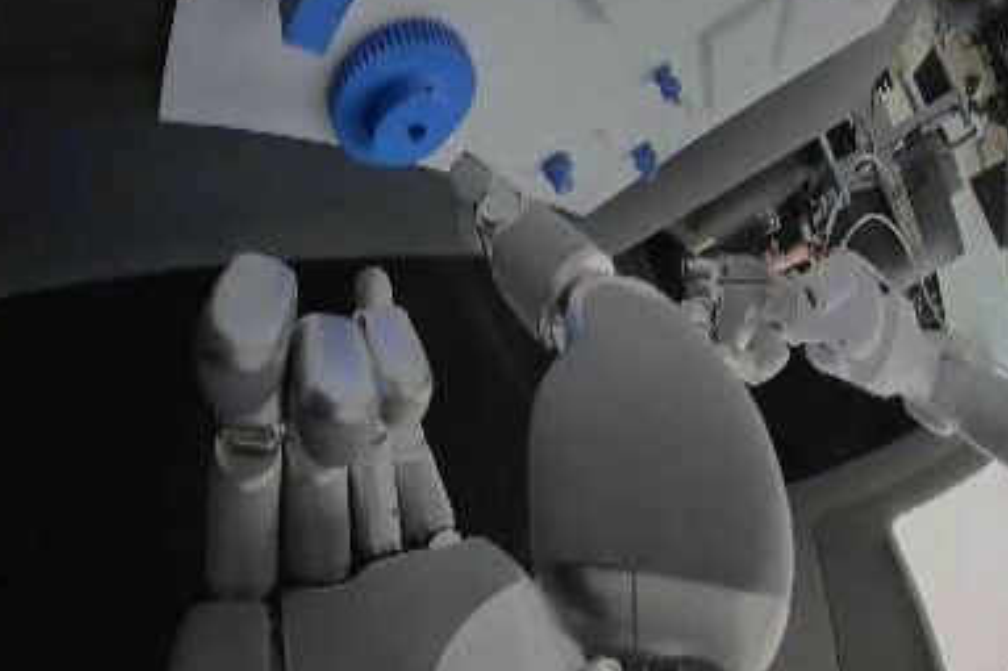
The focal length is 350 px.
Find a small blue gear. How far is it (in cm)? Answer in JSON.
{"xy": [406, 88], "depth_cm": 11.3}
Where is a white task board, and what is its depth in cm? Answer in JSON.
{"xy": [577, 43], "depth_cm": 14.1}
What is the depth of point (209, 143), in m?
0.118
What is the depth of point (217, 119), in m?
0.105
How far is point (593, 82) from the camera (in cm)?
17.3
